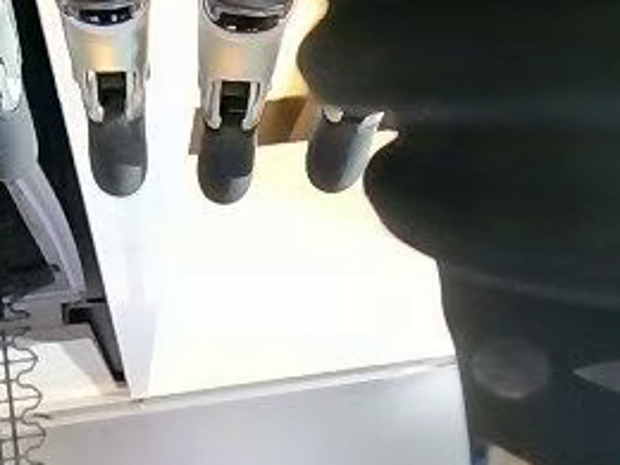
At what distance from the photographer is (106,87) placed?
14.5cm

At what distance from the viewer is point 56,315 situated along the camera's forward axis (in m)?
0.726

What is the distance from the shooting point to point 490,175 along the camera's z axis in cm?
6.2

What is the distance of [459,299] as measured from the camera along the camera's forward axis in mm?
70

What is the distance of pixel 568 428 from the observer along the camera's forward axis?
67mm

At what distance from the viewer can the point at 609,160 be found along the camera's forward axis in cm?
5.8

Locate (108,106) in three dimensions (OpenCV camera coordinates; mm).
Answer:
(-41, -25, 150)

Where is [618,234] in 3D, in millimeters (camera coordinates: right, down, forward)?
(21, 1, 60)

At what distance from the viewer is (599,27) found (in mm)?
56

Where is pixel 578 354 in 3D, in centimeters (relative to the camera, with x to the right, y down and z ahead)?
(2.1, 1.0, 6.4)

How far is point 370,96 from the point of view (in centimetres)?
6.9

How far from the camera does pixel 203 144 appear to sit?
0.175 meters
